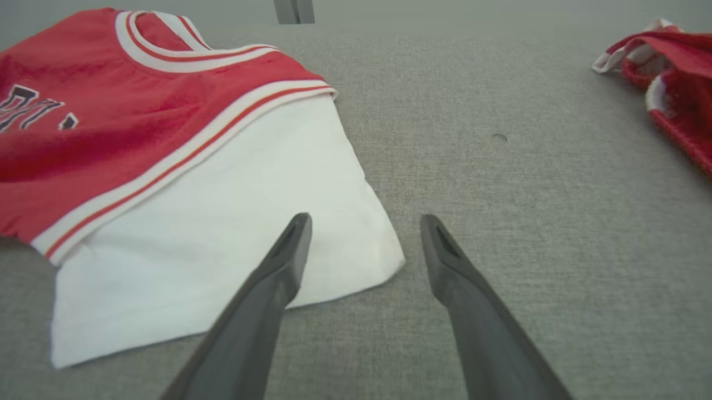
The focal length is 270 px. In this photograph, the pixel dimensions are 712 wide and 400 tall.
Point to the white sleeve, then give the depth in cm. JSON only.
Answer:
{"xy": [222, 222], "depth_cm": 12.3}

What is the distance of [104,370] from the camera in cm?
9.1

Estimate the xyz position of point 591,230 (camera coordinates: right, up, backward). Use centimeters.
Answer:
(10.4, -1.4, -11.7)

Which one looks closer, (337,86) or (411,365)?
(411,365)

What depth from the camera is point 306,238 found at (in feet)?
0.32

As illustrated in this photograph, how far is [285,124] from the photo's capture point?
0.15m

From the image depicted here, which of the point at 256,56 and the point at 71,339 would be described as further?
the point at 256,56

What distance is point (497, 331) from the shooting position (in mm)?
64

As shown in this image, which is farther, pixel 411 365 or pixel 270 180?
pixel 270 180

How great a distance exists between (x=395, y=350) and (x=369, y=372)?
11mm

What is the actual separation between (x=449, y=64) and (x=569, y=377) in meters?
0.20

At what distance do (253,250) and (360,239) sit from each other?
4.6 centimetres

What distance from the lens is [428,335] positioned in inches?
3.70

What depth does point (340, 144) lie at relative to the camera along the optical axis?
14.9 cm

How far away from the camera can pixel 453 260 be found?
0.08 metres

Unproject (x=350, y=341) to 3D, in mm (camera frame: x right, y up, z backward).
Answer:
(-1, -49, -94)

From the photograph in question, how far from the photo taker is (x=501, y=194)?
129mm

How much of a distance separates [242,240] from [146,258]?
1.59 inches
